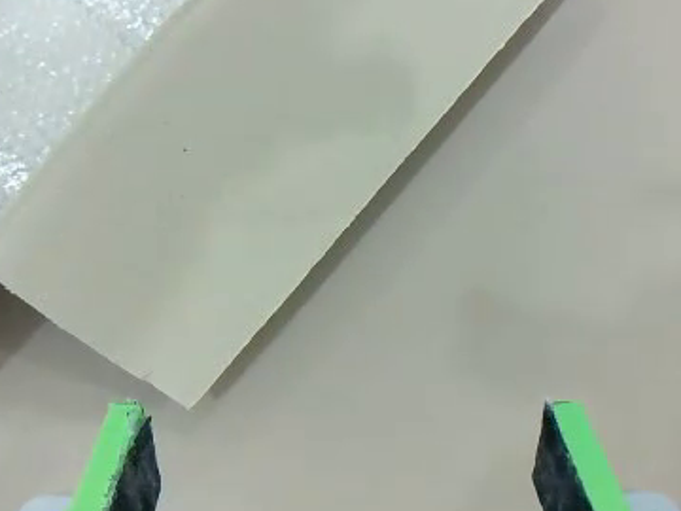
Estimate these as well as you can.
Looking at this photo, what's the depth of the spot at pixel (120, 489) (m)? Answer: 0.11 meters
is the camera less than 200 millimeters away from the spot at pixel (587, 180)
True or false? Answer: false
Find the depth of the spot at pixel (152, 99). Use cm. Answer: 28 centimeters
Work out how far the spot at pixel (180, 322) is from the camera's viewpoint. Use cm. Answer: 31 centimeters
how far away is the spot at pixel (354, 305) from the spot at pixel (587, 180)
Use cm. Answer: 14 centimeters
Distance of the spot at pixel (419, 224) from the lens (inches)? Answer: 14 inches
